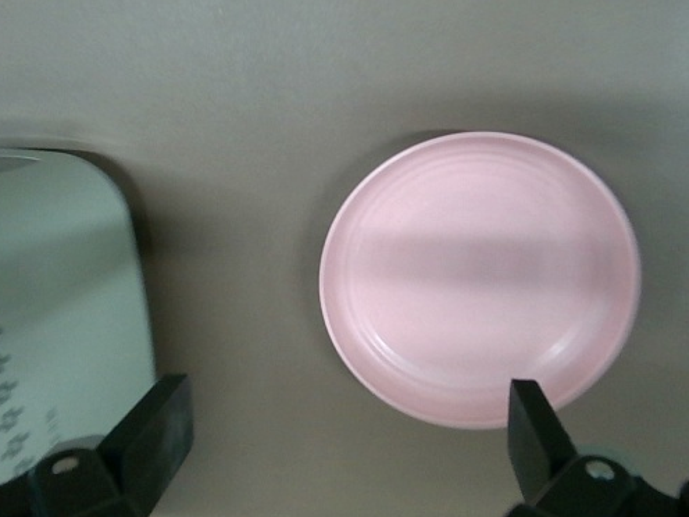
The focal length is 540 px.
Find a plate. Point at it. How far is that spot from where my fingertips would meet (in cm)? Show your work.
Where the fingertips would meet: at (351, 408), depth ~ 16.4 cm
Plate: at (481, 267), depth ~ 35.7 cm
Forward = object depth - fingertip depth = 35.7 - 16.4 = 19.3 cm
Right of the fingertips ~ 7.4 cm
Down from the fingertips ~ -2.1 cm
Distance = sqrt(forward**2 + right**2 + down**2) = sqrt(19.3**2 + 7.4**2 + (-2.1)**2) = 20.8 cm
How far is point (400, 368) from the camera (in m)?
0.369
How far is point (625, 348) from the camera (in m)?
0.368
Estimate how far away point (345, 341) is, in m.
0.358
